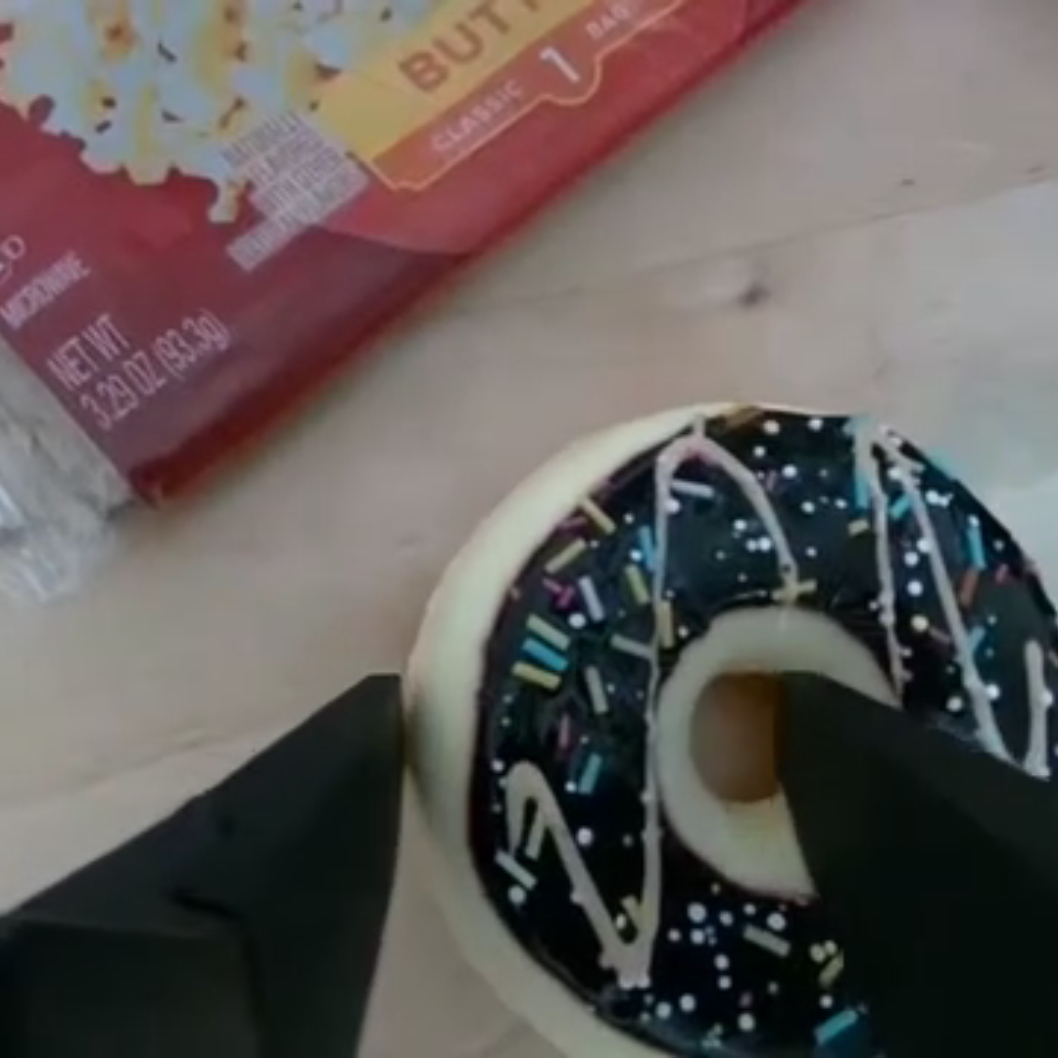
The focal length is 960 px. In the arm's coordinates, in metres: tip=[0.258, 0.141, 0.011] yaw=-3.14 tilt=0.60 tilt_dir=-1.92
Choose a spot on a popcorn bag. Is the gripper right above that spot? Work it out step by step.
Popcorn bag: pixel (227, 148)
Spot straight below the gripper: (586, 704)
Error right in the image ≈ -0.045 m
Error up in the image ≈ 0.069 m
Image right, in the arm's axes = (cos(yaw), sin(yaw)) = (cos(-3.14), sin(-3.14)) = (-1.000, -0.002)
Image up, in the arm's axes = (-sin(yaw), cos(yaw)) = (0.002, -1.000)
Move = error right · image right + error up · image up = -0.045 · (-1.000, -0.002) + 0.069 · (0.002, -1.000) = (0.045, -0.069) m
Target = tip + move = (0.258, 0.141) + (0.045, -0.069) = (0.303, 0.072) m
Distance to move = √(0.045² + (-0.069)²) = 0.082 m
Lined up (within 0.02 m)? 0.082 ≥ 0.02, so no
